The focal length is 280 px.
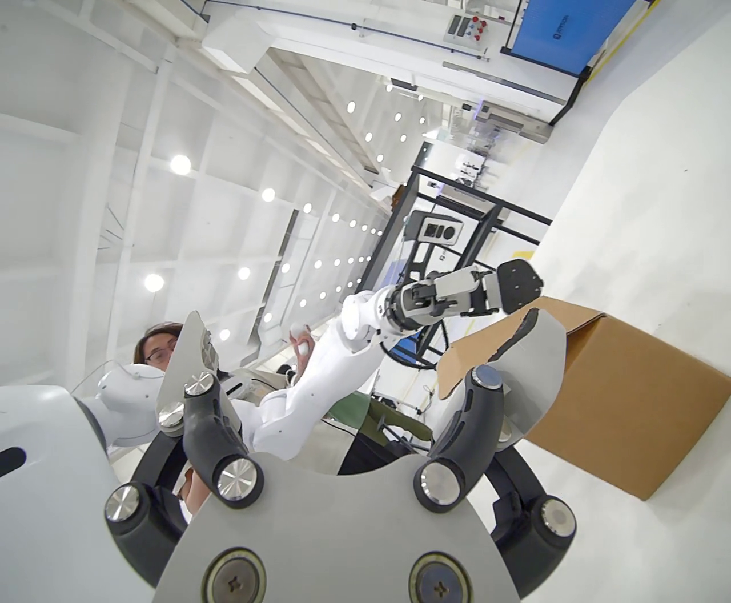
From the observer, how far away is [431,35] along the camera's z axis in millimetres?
2605

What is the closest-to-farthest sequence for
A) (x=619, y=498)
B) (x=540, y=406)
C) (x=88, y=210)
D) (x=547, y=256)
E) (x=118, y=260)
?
(x=540, y=406), (x=619, y=498), (x=547, y=256), (x=88, y=210), (x=118, y=260)

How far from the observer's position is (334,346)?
438 millimetres

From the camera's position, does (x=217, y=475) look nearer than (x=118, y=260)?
Yes

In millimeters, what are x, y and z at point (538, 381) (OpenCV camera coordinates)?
(56, 26, 79)

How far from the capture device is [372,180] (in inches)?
213.20

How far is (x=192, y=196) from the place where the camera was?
297.3 cm

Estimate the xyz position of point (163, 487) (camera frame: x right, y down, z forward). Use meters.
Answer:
(-0.051, 0.052, 0.072)

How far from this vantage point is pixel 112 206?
236.5 centimetres

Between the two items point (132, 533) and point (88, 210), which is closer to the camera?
point (132, 533)

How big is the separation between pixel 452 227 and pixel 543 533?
0.329 m

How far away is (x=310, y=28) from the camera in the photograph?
261.1 cm

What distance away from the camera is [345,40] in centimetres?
265.0

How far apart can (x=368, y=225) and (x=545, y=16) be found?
13.678 ft

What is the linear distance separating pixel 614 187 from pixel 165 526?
0.466 m

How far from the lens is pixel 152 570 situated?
0.172ft

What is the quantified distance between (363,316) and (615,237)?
12.32 inches
